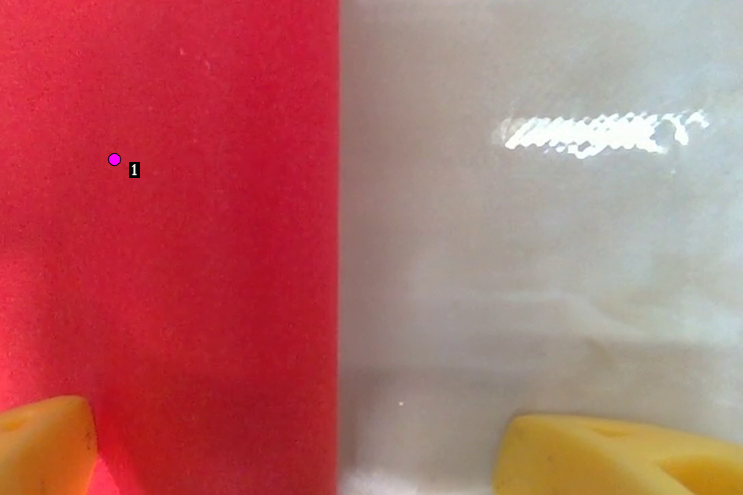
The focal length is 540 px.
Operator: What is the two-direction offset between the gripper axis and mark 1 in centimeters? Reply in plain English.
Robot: 2.6cm to the left and 4.8cm up to line up with mark 1.
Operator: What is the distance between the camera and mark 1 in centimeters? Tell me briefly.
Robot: Close to 7.2cm.
